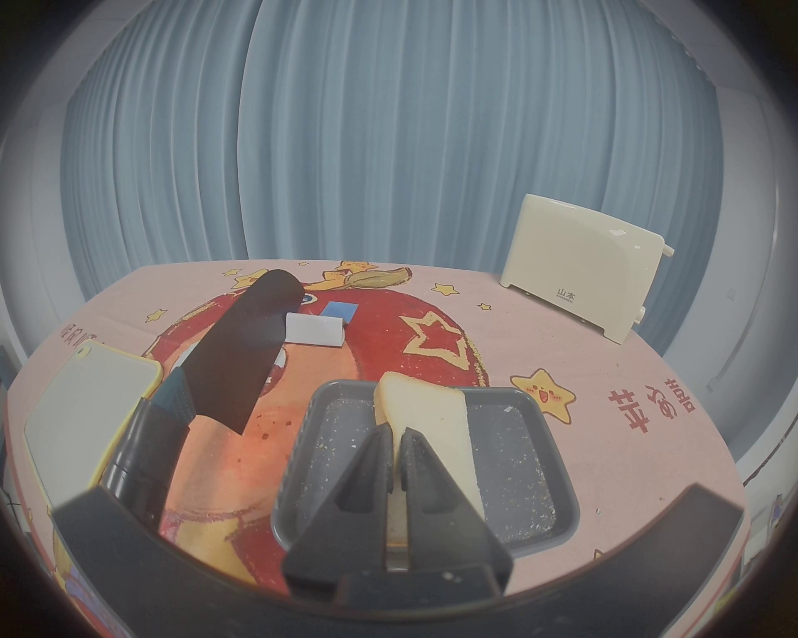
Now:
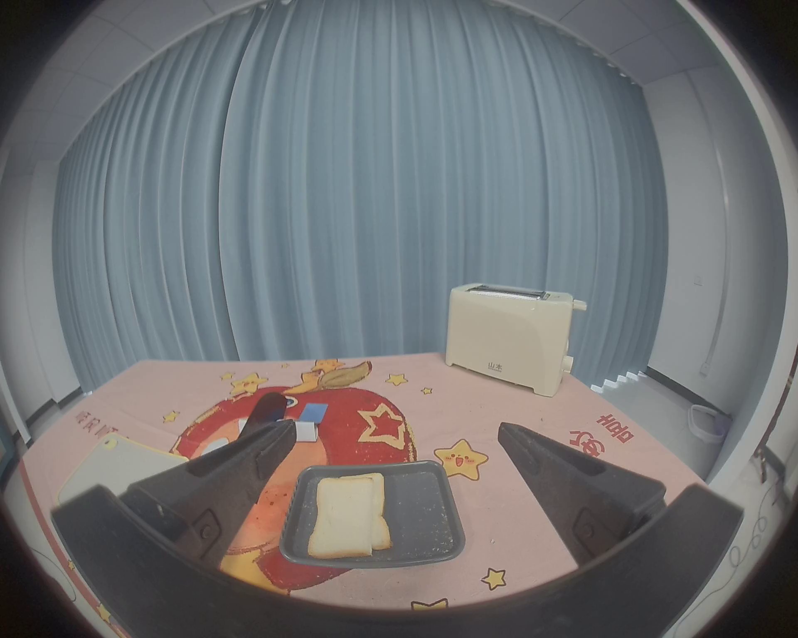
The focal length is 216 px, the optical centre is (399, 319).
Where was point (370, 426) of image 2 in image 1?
[419, 336]
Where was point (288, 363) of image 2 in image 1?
[306, 262]
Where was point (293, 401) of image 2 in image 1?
[311, 298]
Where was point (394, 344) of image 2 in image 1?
hidden
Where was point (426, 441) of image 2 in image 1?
[497, 364]
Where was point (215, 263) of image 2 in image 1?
[231, 166]
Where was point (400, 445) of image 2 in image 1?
[464, 364]
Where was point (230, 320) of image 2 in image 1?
[243, 228]
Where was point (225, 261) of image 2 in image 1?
[243, 162]
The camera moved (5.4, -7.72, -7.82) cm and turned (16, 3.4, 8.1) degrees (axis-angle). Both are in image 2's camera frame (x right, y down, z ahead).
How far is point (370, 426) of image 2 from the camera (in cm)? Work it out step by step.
Match in image 1: (419, 336)
Lens distortion: too large to triangulate
Depth by eye: about 28.4 cm
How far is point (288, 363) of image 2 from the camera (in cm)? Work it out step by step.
Match in image 1: (306, 262)
Lens distortion: too large to triangulate
Depth by eye: about 47.1 cm
